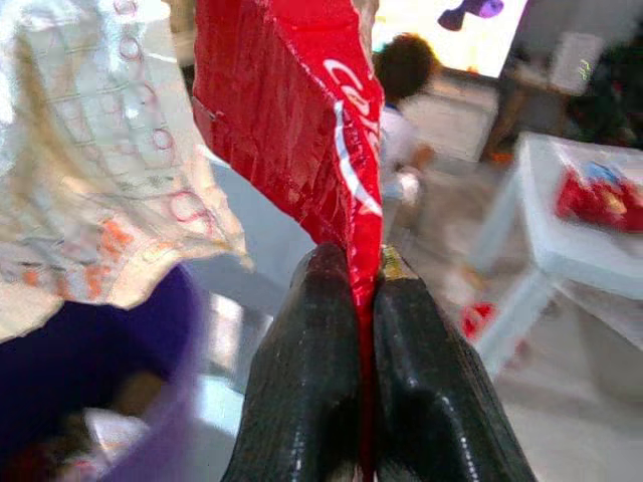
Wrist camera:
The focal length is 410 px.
how much deeper in the frame is the point at [91, 205] than the point at [319, 223]
75 millimetres
Work out how far the point at [79, 195] is from the camera's viewpoint.
184 millimetres
What is the depth value of the point at [246, 47]?
117 millimetres
Is the point at [310, 33] or is the point at [339, 280] the farther one from the camera?
The point at [310, 33]
Does the point at [347, 122] sit beyond the 100 millimetres mark from the camera? Reply YES or NO.
NO
In three-dimensional space, how far apart are the point at [246, 47] and the point at [91, 205]?
117 millimetres
distance the point at [310, 33] and the point at [319, 223]
47 millimetres
How far apart are the point at [339, 280] and the point at [79, 195] in real space, point to point?
162 millimetres
